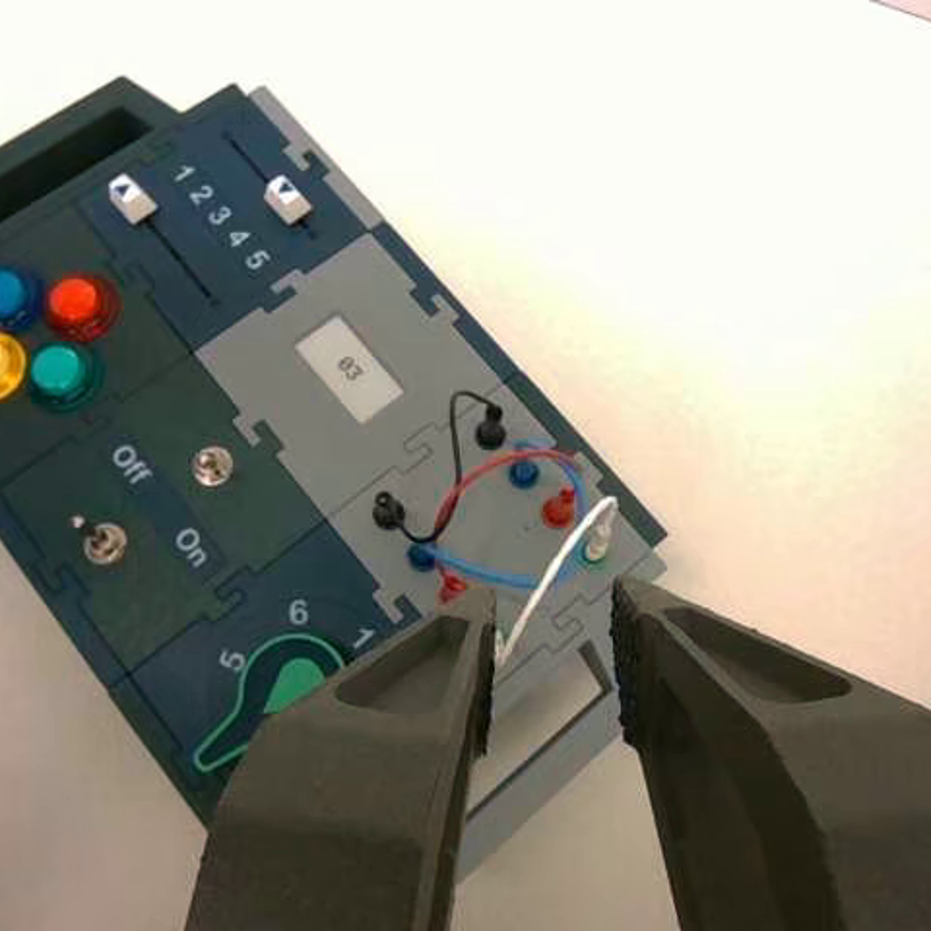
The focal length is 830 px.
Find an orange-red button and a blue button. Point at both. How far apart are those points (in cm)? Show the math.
Orange-red button: at (80, 315), depth ~ 36.6 cm
Blue button: at (0, 299), depth ~ 36.6 cm
Difference across the image ~ 3.6 cm
Depth difference = 36.6 - 36.6 = 0.0 cm
Total distance = sqrt(difference across the image**2 + depth difference**2) = sqrt(3.6**2 + 0.0**2) = 3.6 cm
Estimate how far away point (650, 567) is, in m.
0.359
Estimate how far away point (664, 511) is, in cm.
45.5
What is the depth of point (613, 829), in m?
0.408
